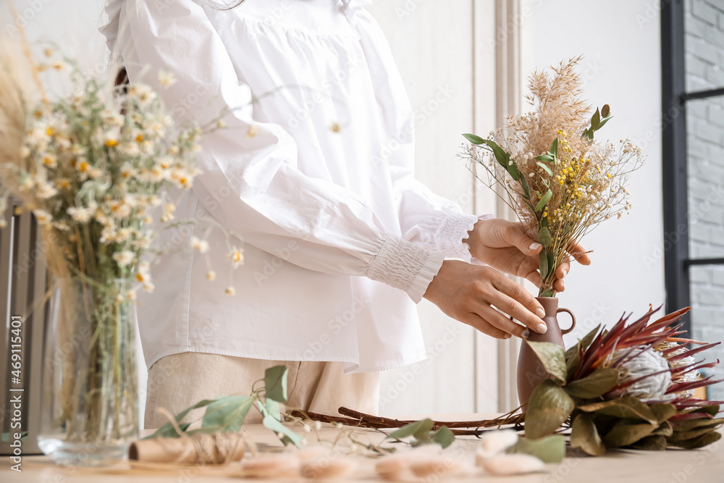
The distance from the camera to the brown clay vase seen at (531, 359) comes out to 1.28 metres.
The distance from the camera to the beige trousers comes out to 1.39 metres.
The distance from the camera to the twig seen at (395, 424) comes out to 1.24 metres.
The distance from the camera to the puffed sleeve seen at (399, 156) comes out to 1.69 metres.
